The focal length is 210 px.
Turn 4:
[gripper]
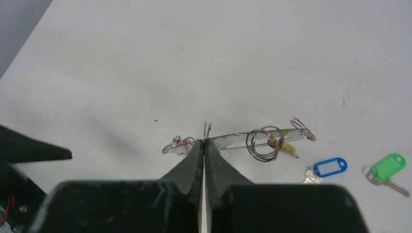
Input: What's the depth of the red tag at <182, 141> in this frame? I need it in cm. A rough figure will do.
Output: 39cm
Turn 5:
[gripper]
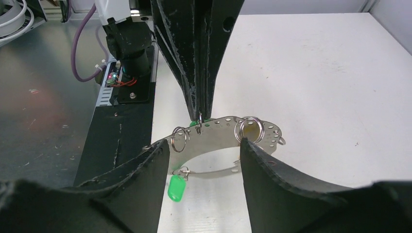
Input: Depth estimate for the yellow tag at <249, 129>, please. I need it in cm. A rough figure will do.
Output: 17cm
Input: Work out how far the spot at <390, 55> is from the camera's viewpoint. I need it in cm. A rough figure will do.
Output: 57cm
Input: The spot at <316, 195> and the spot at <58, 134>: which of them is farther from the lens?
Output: the spot at <58, 134>
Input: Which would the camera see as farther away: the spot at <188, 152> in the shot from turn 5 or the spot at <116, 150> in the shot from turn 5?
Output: the spot at <116, 150> in the shot from turn 5
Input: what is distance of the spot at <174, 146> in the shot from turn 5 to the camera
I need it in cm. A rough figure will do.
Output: 18cm
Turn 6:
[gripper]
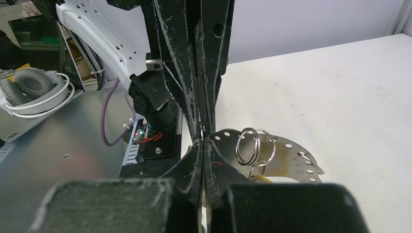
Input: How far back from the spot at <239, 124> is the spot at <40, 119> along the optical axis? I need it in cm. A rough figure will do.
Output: 12cm
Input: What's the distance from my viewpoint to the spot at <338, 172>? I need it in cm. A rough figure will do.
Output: 35cm
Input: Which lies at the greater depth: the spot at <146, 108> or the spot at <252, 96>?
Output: the spot at <252, 96>
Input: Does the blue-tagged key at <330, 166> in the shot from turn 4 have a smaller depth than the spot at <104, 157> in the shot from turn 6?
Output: yes
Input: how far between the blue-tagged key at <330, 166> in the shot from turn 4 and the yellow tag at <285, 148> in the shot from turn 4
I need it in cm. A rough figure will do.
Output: 7cm
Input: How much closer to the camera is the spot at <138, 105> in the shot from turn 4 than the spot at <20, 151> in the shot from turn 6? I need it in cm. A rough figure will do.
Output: 10cm
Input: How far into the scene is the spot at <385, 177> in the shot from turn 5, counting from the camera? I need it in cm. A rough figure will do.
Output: 38cm
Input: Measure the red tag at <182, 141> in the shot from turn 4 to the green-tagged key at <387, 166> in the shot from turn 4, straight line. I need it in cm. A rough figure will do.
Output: 31cm
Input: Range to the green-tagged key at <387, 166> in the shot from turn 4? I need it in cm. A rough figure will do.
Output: 29cm
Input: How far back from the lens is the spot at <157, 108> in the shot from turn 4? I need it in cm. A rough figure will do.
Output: 42cm
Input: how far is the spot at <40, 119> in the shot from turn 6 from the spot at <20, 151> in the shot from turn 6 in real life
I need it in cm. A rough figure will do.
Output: 10cm
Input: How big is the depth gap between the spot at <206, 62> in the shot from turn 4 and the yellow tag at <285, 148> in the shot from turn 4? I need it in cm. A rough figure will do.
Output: 8cm
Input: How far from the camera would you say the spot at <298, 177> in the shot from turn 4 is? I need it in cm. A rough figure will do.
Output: 32cm
